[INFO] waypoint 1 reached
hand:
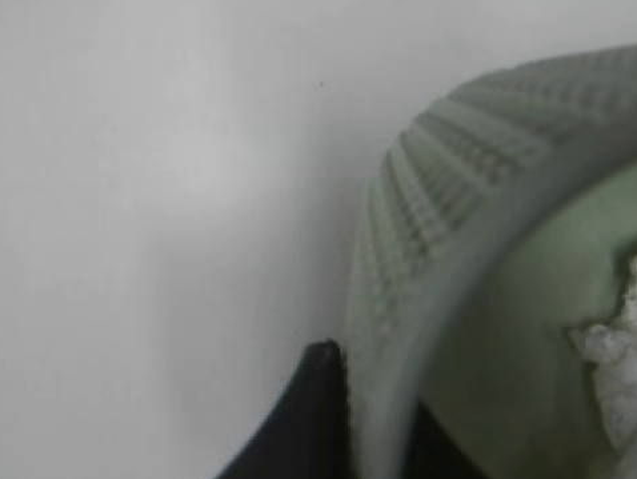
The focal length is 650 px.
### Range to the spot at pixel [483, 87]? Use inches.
7.4 inches

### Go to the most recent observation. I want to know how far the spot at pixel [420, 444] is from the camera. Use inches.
3.3 inches

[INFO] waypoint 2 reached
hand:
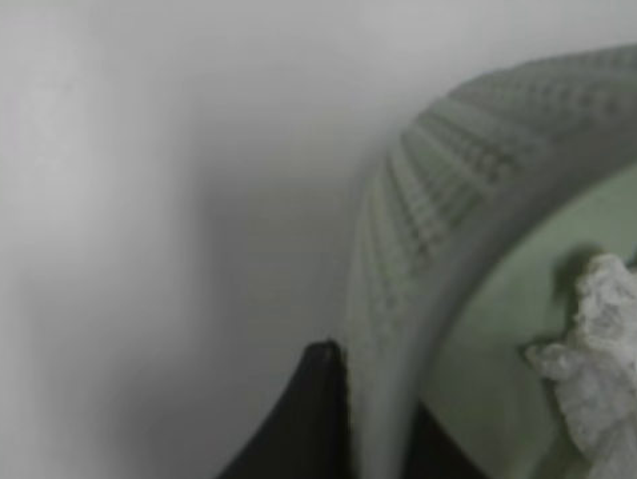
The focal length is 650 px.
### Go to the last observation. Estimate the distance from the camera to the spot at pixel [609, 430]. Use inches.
6.5 inches

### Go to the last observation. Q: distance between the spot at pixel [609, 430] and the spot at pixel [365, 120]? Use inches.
4.0 inches

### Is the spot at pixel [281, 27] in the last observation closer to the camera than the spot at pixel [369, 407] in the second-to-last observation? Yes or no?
no

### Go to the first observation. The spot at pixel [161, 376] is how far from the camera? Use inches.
8.2 inches

